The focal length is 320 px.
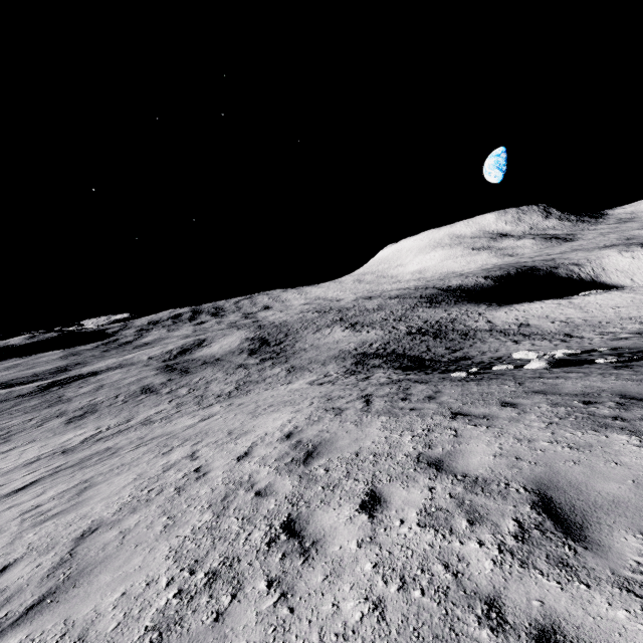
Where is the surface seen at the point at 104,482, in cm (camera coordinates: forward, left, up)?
(873, 588, -438)

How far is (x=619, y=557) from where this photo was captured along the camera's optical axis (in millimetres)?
2396

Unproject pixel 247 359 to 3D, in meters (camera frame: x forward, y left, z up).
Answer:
(50.81, 11.67, -5.95)

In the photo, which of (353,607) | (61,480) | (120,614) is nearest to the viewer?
(353,607)

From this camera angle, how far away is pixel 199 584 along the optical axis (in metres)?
3.40

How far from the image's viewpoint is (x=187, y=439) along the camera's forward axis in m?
12.0

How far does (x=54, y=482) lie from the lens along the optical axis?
10914 millimetres

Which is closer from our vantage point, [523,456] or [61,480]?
[523,456]

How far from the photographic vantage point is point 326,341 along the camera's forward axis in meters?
55.2

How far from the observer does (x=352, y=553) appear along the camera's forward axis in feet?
10.6

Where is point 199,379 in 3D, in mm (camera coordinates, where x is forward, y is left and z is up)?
(39719, 15081, -7137)

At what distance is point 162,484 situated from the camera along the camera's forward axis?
273 inches

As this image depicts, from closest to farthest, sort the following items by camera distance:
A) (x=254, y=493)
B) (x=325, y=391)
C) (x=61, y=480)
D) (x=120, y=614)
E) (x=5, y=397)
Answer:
(x=120, y=614) → (x=254, y=493) → (x=61, y=480) → (x=325, y=391) → (x=5, y=397)

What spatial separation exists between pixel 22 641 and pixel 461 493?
484 cm

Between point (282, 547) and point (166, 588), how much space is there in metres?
1.29

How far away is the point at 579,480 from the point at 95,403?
1750 inches

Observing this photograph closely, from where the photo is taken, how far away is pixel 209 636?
2697 millimetres

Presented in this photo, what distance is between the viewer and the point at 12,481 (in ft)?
45.9

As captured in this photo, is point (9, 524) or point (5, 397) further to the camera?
point (5, 397)

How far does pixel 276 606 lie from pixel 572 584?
7.62 ft

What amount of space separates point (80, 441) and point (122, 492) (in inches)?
733

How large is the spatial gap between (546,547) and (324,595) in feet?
6.26

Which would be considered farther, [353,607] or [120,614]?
[120,614]
